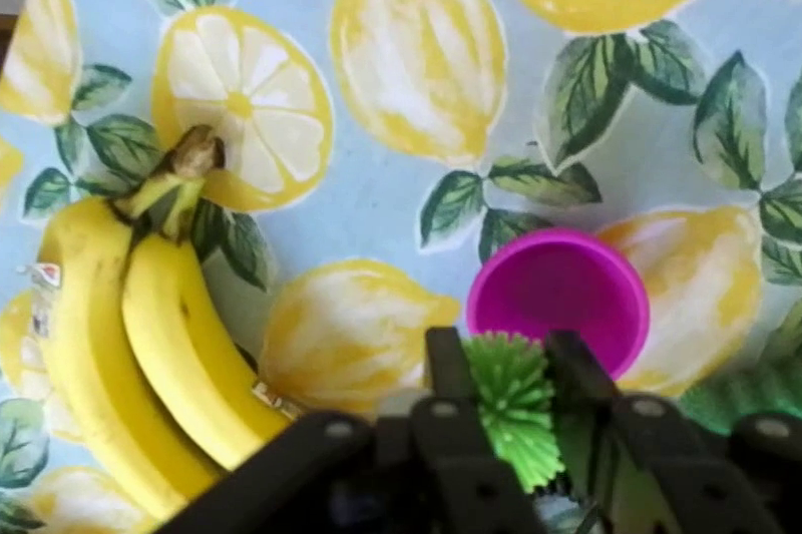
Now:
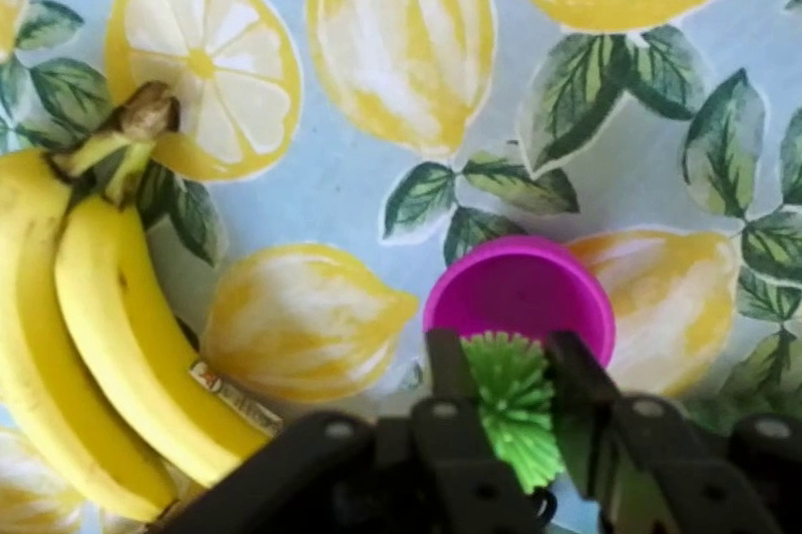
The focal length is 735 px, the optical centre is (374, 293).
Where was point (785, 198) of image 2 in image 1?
[796, 167]
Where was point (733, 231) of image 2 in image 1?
[750, 203]
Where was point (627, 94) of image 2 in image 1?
[633, 87]
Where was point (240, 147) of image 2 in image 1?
[281, 177]
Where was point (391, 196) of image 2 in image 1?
[424, 207]
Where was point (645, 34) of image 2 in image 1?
[643, 30]
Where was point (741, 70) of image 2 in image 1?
[737, 53]
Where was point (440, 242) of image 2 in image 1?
[475, 245]
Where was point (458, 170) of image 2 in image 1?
[484, 175]
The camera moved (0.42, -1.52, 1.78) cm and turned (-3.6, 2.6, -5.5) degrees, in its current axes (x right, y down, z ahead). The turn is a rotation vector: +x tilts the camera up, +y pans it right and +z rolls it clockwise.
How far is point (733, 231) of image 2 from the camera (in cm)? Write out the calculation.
Same point in image 1: (750, 203)
Lens distortion: small
Corrected for the turn = (750, 203) rotated by (3.6, -2.6, 5.5) degrees = (721, 193)
Disparity in y = 193 - 231 = -38 px
Pixels from centre = 193 - 293 = -100 px
Depth = (focal length × move down - pixels from centre × move ahead) / disparity = (735 × (-1.52) - (-100) × 1.78) / (-38) = (-1117.2 - (-178)) / (-38) = -939.2 / (-38) = 24.7 cm
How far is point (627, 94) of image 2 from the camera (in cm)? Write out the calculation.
Same point in image 1: (633, 87)
Lens distortion: small
Corrected for the turn = (633, 87) rotated by (3.6, -2.6, 5.5) degrees = (621, 64)
Disparity in y = 64 - 94 = -30 px
Pixels from centre = 64 - 293 = -229 px
Depth = (focal length × move down - pixels from centre × move ahead) / disparity = (735 × (-1.52) - (-229) × 1.78) / (-30) = (-1117.2 - (-407.62)) / (-30) = -709.58 / (-30) = 23.7 cm
